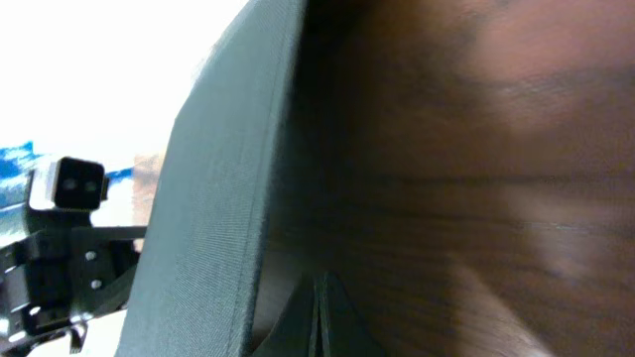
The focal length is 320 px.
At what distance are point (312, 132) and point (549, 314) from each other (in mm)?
127

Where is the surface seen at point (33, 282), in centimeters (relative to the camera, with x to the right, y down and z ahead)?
(-19.0, 7.1, 21.5)

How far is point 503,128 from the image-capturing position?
0.309 ft

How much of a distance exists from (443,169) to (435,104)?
0.076 ft

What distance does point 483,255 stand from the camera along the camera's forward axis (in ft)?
0.326

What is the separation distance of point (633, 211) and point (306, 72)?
148 mm

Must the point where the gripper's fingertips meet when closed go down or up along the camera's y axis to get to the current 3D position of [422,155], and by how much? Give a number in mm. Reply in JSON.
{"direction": "up", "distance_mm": 43}

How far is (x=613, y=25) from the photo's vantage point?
0.074 m

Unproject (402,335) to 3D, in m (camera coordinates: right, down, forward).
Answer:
(0.034, 0.062, 0.125)

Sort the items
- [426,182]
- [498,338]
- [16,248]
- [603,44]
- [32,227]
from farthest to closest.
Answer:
[32,227] → [16,248] → [426,182] → [498,338] → [603,44]

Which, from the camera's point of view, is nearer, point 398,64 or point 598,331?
point 598,331

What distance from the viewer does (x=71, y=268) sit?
9.14 inches

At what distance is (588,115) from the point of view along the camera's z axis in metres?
0.078

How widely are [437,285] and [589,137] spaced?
2.52 inches

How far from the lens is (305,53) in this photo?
18.0 centimetres

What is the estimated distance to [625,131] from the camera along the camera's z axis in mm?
73

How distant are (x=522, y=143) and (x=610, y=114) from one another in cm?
2.0

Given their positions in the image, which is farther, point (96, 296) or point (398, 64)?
point (96, 296)

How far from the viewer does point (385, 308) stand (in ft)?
0.435

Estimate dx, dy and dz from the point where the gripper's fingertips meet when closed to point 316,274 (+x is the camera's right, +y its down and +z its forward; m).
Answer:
(0.001, 0.017, 0.078)

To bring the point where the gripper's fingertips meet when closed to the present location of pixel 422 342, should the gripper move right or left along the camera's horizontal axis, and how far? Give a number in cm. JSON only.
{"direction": "right", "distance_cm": 4.0}

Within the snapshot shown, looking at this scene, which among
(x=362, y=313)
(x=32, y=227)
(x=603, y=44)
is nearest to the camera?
(x=603, y=44)

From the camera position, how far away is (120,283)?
0.233 meters

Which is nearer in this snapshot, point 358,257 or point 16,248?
point 358,257

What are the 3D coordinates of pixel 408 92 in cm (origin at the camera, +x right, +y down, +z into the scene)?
(3.6, -3.2, 12.3)

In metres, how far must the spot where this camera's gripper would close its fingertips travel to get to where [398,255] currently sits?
0.047
